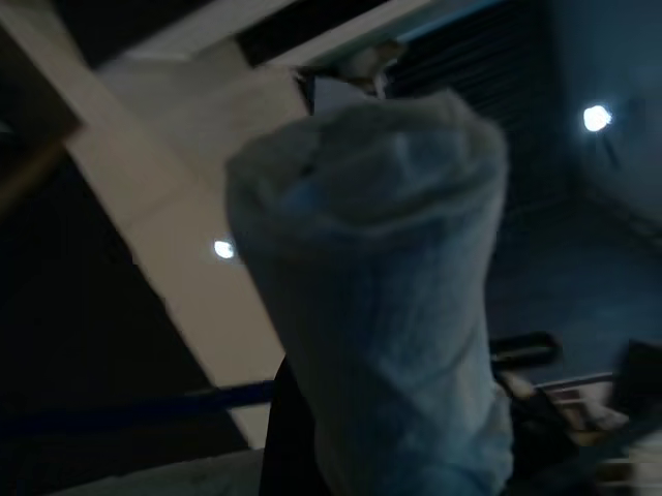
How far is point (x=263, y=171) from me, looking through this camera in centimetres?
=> 6.6cm
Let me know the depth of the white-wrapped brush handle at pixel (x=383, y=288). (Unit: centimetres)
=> 6.0cm
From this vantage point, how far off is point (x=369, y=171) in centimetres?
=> 6.0cm
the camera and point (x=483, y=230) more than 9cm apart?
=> no
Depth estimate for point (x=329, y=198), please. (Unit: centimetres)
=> 6.1cm
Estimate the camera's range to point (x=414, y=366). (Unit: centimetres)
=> 6.5cm
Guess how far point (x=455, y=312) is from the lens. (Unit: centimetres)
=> 6.5cm
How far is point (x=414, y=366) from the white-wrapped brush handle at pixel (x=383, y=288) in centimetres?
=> 1.4cm
